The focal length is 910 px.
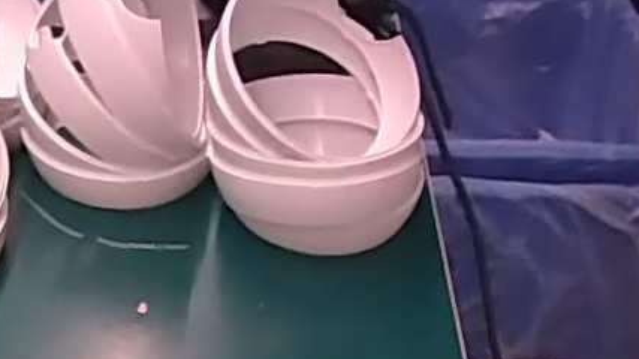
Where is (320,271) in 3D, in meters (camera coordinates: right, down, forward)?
(0.001, 0.051, 0.503)

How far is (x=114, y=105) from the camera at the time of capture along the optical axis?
466mm

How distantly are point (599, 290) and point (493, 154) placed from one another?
17.9 cm

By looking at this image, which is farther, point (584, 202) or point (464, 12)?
point (464, 12)

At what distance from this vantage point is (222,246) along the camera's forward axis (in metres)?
0.50

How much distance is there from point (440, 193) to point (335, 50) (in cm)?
33.6

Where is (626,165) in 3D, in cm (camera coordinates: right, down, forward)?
(31.1, -1.4, 94.0)

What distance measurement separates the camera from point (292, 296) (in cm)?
48.5

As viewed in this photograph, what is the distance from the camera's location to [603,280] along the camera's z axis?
0.93 meters

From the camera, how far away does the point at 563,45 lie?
4.371ft

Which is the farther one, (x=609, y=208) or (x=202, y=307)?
(x=609, y=208)

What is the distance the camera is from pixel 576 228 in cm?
88.9

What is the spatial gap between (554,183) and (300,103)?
40.8 centimetres

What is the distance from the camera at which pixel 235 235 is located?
512mm

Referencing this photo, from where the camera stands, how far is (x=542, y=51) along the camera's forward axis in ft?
4.38

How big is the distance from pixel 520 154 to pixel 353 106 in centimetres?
40.8

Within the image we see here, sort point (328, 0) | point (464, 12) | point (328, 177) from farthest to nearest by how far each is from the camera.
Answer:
point (464, 12) > point (328, 0) > point (328, 177)

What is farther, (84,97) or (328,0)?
(328,0)

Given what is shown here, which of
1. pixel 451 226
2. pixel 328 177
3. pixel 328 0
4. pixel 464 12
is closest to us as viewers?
pixel 328 177

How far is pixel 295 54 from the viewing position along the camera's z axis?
55.5 cm

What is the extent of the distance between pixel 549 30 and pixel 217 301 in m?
0.96

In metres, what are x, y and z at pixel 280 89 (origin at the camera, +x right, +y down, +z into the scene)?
(-0.024, -0.055, 0.559)

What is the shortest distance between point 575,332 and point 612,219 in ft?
0.48
